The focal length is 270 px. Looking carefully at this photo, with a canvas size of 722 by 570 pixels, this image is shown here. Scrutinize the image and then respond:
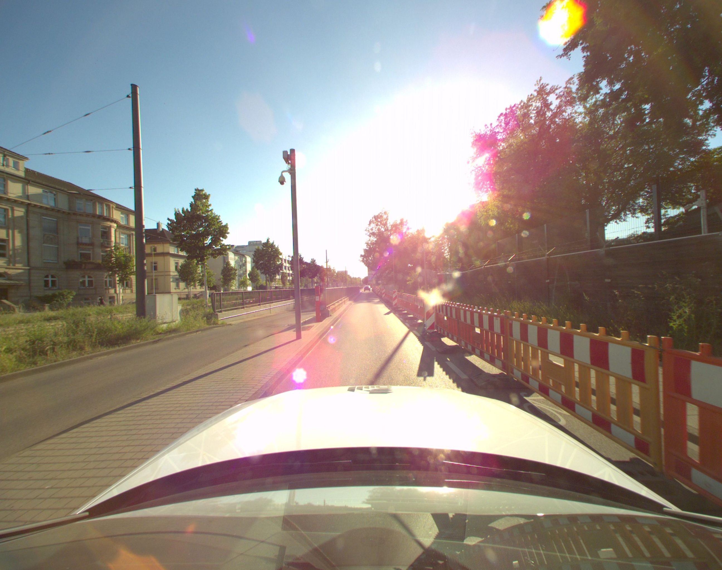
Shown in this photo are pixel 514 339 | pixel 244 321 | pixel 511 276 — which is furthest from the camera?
pixel 244 321

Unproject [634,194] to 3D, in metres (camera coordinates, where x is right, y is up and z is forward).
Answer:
(8.91, 2.91, 8.95)

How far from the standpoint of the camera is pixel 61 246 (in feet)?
123

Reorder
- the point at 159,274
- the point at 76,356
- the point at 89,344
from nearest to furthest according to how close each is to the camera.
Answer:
the point at 76,356
the point at 89,344
the point at 159,274

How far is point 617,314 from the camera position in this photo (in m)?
6.44

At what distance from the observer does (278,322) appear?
13.1m

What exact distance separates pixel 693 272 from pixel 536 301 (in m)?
3.86

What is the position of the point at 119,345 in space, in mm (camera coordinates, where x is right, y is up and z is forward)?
(-6927, -1727, 7586)

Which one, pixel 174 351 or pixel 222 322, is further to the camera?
pixel 222 322

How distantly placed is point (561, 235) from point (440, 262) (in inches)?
935

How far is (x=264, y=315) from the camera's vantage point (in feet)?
57.9

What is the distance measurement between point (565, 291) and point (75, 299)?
55671 millimetres

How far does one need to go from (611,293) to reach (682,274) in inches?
74.2

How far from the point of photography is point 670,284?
485cm

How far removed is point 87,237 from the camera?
39689 millimetres

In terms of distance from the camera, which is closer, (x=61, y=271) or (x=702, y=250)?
(x=702, y=250)

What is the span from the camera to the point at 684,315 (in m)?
4.55

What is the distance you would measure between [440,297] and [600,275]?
43.6 ft

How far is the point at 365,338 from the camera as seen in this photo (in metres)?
7.84

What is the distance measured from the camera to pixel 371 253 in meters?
79.9

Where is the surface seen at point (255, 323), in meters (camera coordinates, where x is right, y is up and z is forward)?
(-5.36, -1.93, 13.05)

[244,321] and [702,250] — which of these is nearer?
[702,250]

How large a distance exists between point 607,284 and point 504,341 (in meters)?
5.14
